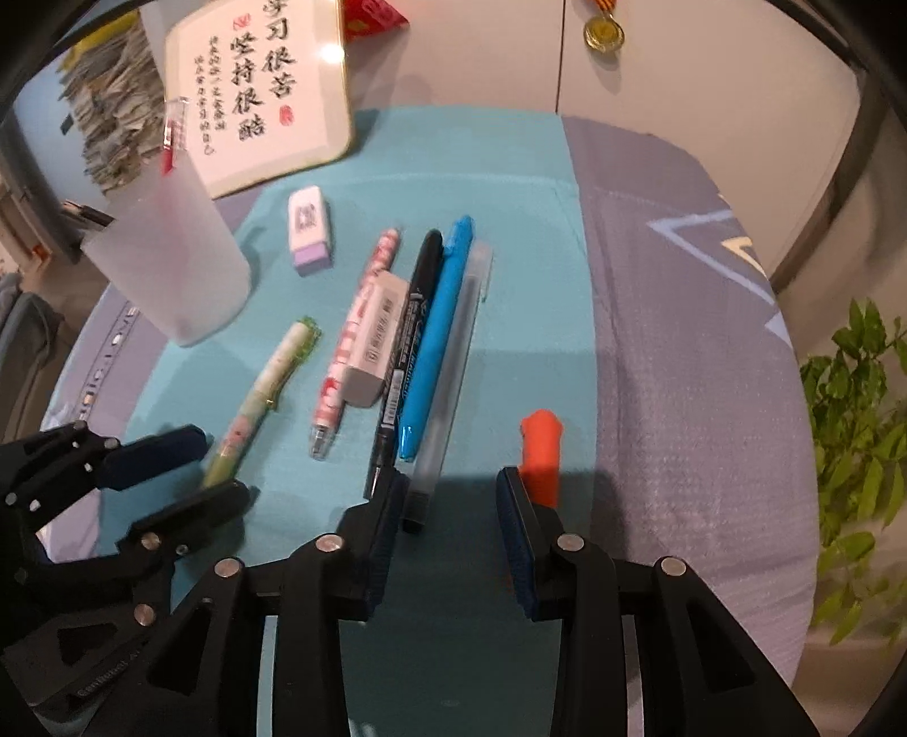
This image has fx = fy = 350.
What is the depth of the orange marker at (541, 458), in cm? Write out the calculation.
Physical size: about 1.4 cm
Edge pixels: (522, 457), (560, 459)
Size in pixels = sqrt((560 - 522)^2 + (459 - 457)^2) = 38 px
Depth = focal length * physical size / size in pixels = 350 * 1.4 / 38 = 12.9 cm
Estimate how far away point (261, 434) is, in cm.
14.0
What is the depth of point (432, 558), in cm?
11.5
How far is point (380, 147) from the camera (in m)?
0.253
